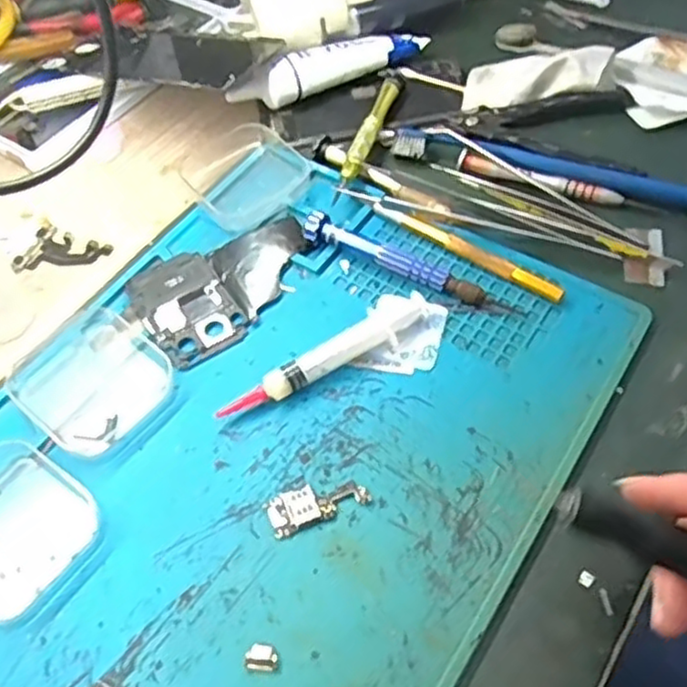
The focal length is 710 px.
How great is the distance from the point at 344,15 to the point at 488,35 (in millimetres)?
107

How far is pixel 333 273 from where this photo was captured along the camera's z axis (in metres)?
0.383

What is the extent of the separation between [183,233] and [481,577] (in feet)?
0.791

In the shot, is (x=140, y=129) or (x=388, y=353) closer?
(x=388, y=353)

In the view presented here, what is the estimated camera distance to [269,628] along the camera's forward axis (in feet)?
0.925

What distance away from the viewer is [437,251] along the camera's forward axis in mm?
388

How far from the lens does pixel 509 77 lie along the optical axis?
0.450 meters

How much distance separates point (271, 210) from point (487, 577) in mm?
230

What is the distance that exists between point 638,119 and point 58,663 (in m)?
0.427

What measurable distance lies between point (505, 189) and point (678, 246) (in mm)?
98

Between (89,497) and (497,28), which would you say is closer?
(89,497)

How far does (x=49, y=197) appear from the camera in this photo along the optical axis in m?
0.437

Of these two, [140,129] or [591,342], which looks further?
[140,129]

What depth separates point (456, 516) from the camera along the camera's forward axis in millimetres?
304

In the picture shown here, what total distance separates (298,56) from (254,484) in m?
0.278

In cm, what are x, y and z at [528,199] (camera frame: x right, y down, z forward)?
(10.5, -8.2, 40.4)

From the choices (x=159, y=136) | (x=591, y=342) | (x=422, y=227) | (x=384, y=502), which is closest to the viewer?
(x=384, y=502)

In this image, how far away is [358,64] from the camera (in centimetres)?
46.3

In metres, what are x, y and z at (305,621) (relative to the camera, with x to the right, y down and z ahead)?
(-0.015, 0.110, 0.283)

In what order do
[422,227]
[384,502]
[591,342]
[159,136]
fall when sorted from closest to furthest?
[384,502] → [591,342] → [422,227] → [159,136]

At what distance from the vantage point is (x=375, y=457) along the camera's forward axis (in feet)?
1.053

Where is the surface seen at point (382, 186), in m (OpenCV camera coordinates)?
(0.022, -0.091, 0.414)

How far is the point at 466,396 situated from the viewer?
0.336 meters
